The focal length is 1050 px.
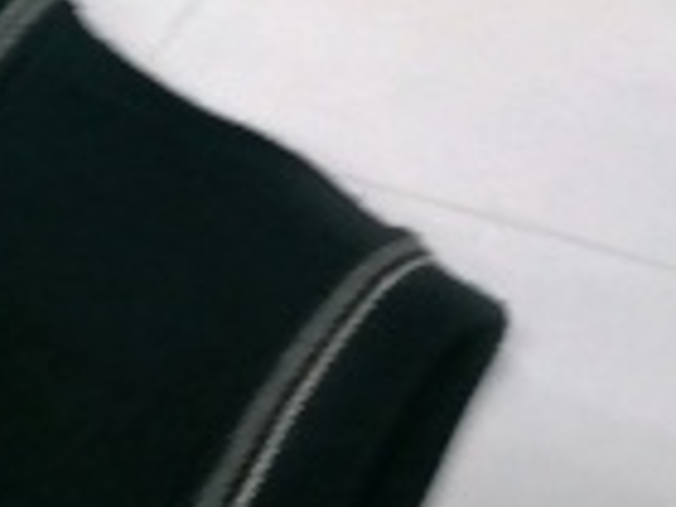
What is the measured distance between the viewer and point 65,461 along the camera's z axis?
0.16 m

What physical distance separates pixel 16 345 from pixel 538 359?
0.09 meters

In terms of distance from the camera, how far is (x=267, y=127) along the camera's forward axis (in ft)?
0.73

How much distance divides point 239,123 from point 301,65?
27mm

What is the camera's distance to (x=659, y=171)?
219mm

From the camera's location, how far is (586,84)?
0.24 meters

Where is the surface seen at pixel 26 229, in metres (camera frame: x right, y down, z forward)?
(-0.059, -0.005, 0.195)

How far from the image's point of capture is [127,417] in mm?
167

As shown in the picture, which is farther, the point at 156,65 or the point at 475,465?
the point at 156,65

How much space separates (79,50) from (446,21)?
3.36 inches

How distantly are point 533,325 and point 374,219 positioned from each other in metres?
0.04

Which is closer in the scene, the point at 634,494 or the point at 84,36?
the point at 634,494

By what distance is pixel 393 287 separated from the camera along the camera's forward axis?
0.620ft

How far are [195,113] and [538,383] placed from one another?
0.295 feet

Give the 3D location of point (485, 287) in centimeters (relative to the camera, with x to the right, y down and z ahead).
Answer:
(2.7, 0.6, 19.7)

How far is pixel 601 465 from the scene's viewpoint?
0.17 metres

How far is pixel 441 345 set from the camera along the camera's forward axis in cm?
18.3

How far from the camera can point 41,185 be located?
20.3cm

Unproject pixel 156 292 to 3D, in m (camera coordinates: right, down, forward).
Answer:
(-0.032, 0.007, 0.185)

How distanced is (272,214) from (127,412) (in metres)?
0.05

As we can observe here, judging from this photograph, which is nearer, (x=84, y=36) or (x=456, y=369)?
(x=456, y=369)
